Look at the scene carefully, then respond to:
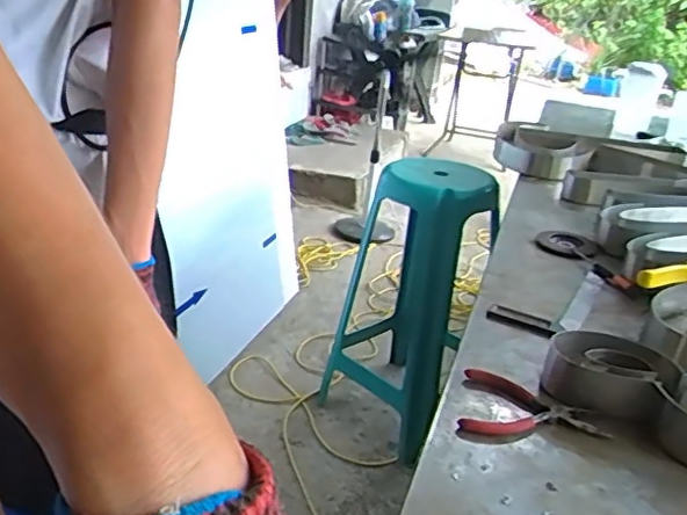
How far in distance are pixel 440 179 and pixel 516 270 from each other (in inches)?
23.66

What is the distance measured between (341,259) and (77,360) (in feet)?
8.72

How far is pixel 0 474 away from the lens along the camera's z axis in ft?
2.68

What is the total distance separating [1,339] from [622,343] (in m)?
0.75

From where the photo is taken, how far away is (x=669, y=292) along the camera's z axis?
1.03 meters

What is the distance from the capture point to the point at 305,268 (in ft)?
9.17

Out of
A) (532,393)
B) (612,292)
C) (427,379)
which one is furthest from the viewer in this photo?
(427,379)

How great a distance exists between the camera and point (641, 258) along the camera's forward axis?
3.696 feet

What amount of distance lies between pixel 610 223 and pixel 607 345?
0.52m

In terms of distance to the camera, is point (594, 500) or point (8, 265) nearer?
point (8, 265)

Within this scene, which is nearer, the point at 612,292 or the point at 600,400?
the point at 600,400

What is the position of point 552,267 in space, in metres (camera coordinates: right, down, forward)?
(0.342, 0.016, 1.139)

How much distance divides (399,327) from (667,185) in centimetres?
84.0

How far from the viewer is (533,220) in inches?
55.40

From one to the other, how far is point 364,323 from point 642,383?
71.33 inches

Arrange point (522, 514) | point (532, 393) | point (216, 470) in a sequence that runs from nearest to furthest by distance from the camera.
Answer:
point (216, 470) < point (522, 514) < point (532, 393)

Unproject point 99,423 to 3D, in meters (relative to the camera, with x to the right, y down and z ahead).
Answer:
(-0.061, 0.041, 0.165)

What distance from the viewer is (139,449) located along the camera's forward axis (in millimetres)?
163

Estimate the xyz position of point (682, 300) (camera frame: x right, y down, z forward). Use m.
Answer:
(0.497, 0.064, 1.033)

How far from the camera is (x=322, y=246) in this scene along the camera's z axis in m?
2.99

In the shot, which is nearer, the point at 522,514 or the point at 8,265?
the point at 8,265

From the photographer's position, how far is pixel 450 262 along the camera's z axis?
5.538 feet

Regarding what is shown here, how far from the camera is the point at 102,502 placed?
0.520 feet
